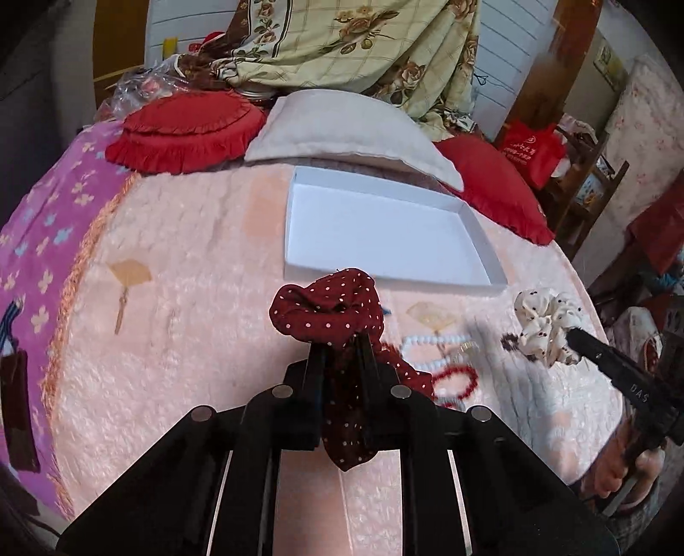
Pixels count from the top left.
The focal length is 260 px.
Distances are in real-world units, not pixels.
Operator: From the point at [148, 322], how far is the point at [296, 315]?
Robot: 211 mm
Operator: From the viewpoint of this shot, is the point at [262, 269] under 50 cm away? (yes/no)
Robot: Yes
